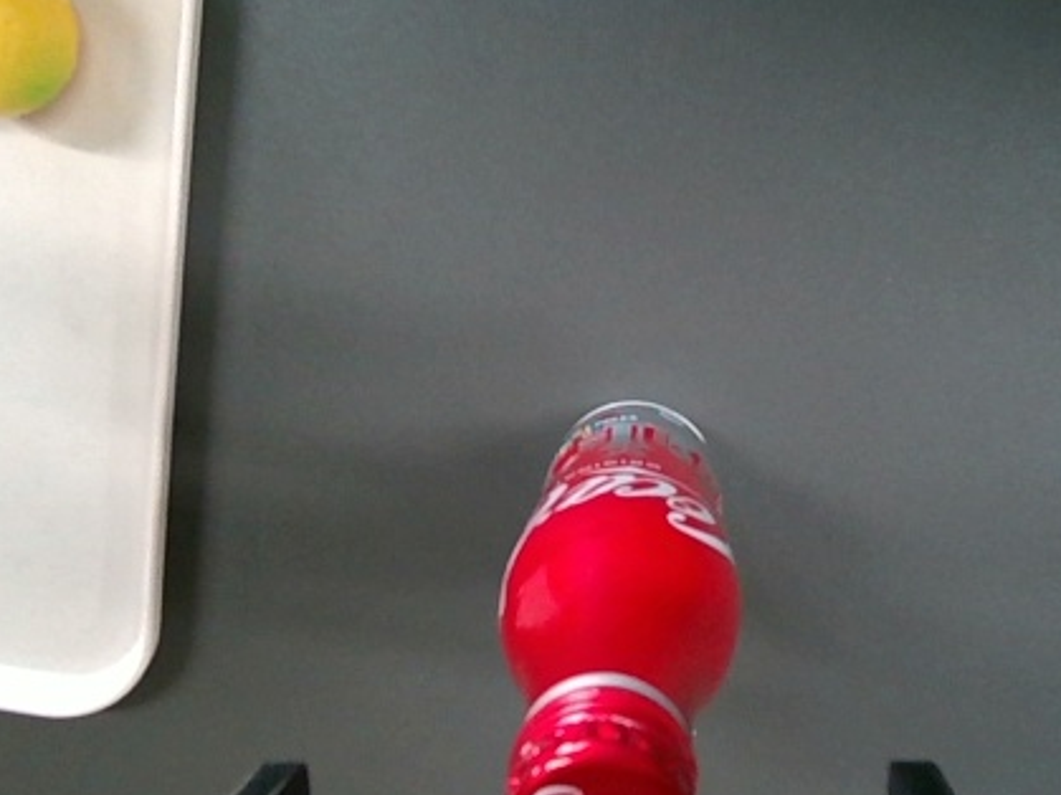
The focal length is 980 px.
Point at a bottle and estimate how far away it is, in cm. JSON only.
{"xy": [619, 613], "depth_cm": 17.4}
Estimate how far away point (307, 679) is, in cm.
33.0
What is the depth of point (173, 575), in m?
0.321
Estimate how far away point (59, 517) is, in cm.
31.5
